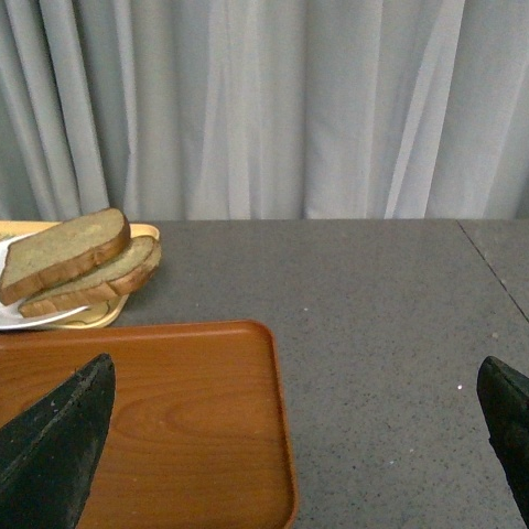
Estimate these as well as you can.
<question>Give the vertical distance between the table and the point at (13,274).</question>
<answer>5.8 cm</answer>
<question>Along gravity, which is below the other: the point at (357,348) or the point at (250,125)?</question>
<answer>The point at (357,348)</answer>
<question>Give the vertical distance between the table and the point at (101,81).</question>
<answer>20.5 cm</answer>
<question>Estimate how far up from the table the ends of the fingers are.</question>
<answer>24.1 cm</answer>
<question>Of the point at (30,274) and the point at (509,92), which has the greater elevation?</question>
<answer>The point at (509,92)</answer>
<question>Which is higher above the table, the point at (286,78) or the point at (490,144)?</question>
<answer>The point at (286,78)</answer>
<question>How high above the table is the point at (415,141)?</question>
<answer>13.0 cm</answer>
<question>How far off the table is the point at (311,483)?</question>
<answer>0.0 cm</answer>
